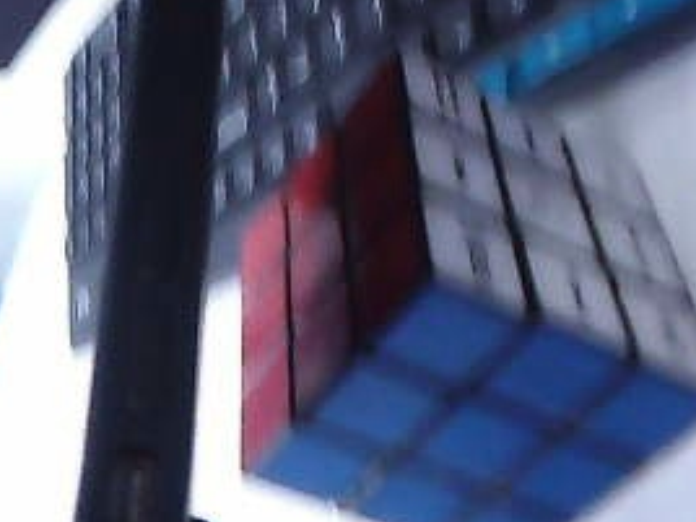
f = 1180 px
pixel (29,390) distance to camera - 23.5 inches.
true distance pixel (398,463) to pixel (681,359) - 2.0 inches.
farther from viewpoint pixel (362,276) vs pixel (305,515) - Pixel (305,515).
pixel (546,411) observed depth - 8.0 inches.
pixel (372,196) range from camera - 8.2 inches.
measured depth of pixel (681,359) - 8.0 inches.
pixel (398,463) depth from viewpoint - 8.3 inches.
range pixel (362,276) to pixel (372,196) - 0.6 inches.
